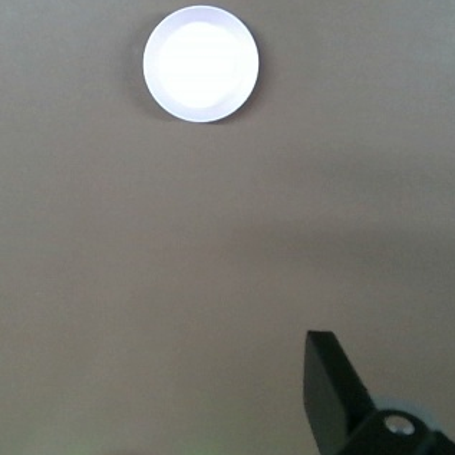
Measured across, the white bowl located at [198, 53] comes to 12.1 cm.
